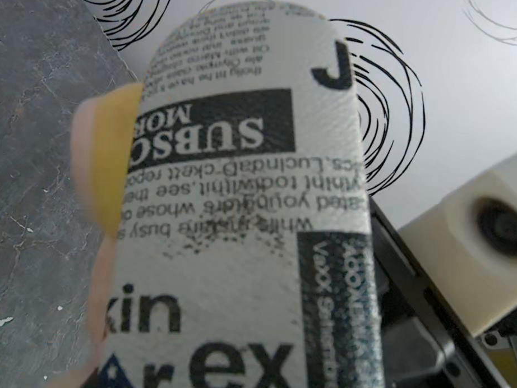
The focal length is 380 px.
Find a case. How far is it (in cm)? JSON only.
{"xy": [243, 246], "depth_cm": 7.9}
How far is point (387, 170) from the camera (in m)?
0.678
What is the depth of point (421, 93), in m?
0.616
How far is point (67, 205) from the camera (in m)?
0.425
